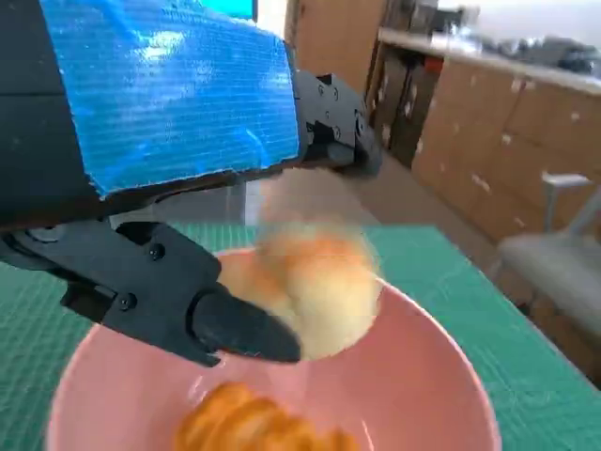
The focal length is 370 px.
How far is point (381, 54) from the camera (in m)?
2.878
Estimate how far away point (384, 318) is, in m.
0.244
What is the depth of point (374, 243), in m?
0.472
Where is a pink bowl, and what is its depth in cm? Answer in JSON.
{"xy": [404, 390], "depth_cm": 22.5}
